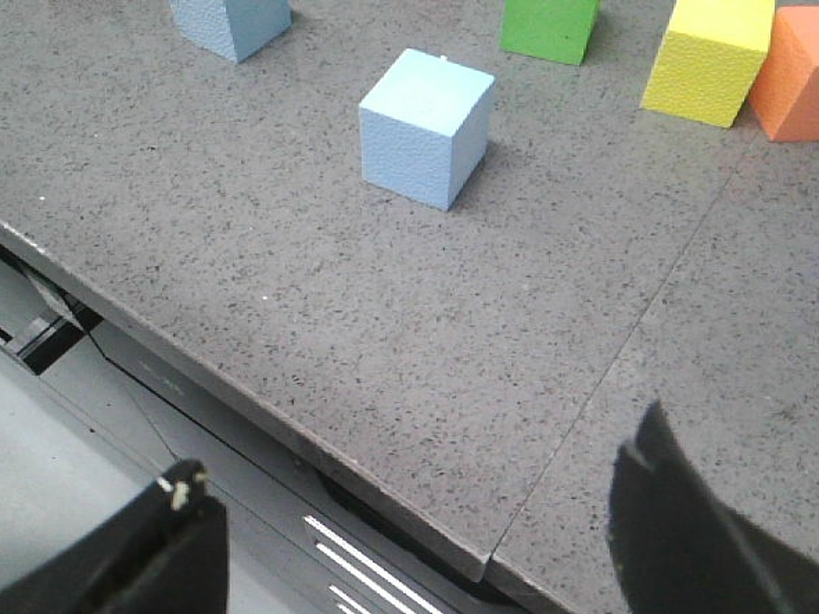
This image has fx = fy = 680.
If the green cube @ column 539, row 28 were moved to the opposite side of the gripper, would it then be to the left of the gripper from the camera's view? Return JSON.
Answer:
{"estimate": "yes"}
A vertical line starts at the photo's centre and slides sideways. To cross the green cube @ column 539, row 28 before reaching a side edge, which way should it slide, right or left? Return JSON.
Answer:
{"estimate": "right"}
